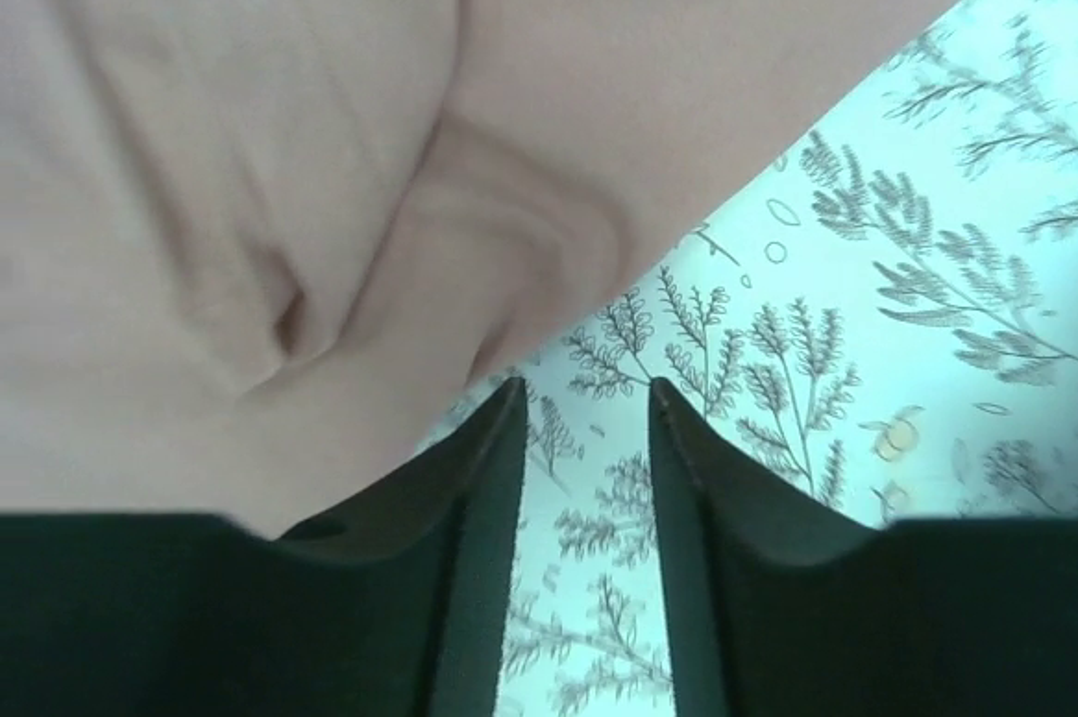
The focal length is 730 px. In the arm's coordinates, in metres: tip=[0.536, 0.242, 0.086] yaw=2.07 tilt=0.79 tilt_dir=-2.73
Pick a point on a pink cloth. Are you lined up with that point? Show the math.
Pink cloth: pixel (359, 115)
Where the gripper would land if lowered vertically: (570, 350)
Offset right in the image ≈ -0.055 m
Offset up in the image ≈ 0.063 m
Image right, in the arm's axes = (cos(yaw), sin(yaw)) = (cos(2.07), sin(2.07)) = (-0.479, 0.878)
Image up, in the arm's axes = (-sin(yaw), cos(yaw)) = (-0.878, -0.479)
Move = offset right × image right + offset up × image up = -0.055 × (-0.479, 0.878) + 0.063 × (-0.878, -0.479) = (-0.029, -0.078) m
Goal = tip + move = (0.536, 0.242) + (-0.029, -0.078) = (0.507, 0.164) m
Length of the move = √((-0.029)² + (-0.078)²) = 0.083 m
Lined up (within 0.02 m)? 0.083 ≥ 0.02, so no
